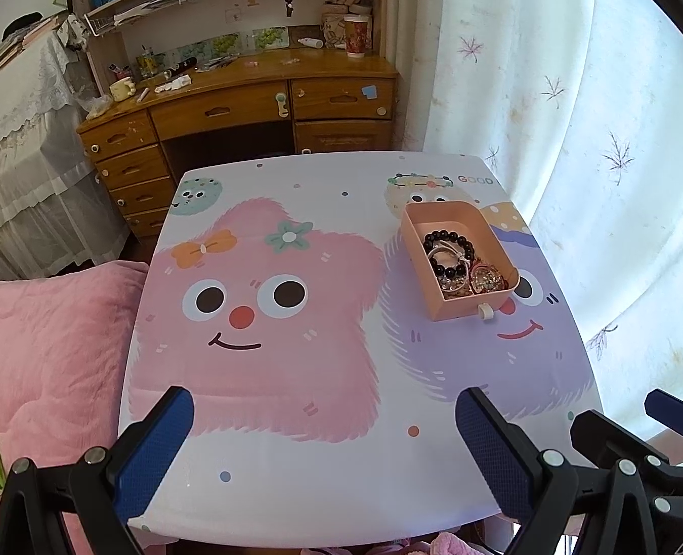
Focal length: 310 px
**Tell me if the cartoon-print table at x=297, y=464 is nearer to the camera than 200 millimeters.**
no

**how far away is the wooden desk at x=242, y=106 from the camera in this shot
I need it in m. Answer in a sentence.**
The distance between the lens and the wooden desk at x=242, y=106 is 0.885 meters.

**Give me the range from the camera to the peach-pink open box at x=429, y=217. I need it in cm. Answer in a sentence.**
From where the picture was taken, the peach-pink open box at x=429, y=217 is about 48.7 centimeters away.

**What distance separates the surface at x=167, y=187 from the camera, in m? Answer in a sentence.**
The camera is separated from the surface at x=167, y=187 by 1.093 meters.

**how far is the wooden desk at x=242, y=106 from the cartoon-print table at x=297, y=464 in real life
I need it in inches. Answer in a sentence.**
In the real scene, the cartoon-print table at x=297, y=464 and the wooden desk at x=242, y=106 are separated by 39.9 inches, point to point.

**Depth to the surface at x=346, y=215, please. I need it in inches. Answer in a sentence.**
Seen from the camera, the surface at x=346, y=215 lies at a depth of 19.9 inches.

